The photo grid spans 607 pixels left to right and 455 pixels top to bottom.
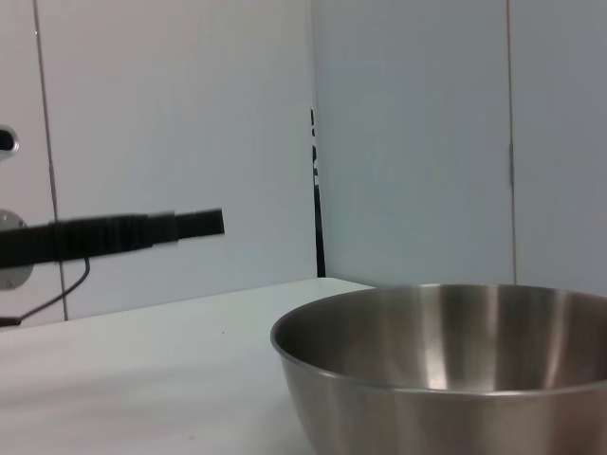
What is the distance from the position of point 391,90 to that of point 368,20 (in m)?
0.11

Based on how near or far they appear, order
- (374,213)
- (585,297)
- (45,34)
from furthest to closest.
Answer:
(374,213) → (45,34) → (585,297)

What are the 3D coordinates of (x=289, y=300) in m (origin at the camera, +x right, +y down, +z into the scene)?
(-0.029, 0.102, 0.823)

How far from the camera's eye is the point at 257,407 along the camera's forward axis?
474mm

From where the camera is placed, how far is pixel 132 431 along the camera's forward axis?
0.44m

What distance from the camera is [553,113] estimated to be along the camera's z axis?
618 millimetres

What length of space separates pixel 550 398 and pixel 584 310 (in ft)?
0.46

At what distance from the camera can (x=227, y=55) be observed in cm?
85.3

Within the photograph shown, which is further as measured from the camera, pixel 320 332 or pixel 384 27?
pixel 384 27

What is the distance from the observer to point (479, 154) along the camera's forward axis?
2.310ft

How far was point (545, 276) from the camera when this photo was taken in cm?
65.4

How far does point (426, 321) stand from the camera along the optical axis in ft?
1.40

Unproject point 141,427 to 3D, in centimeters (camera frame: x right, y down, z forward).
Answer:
(-13.0, 15.4, 44.8)

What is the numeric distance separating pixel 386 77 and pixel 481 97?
16.7cm

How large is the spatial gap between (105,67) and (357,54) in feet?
1.17

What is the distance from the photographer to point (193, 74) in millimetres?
827

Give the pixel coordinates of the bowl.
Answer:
(447, 366)

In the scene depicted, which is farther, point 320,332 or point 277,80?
point 277,80
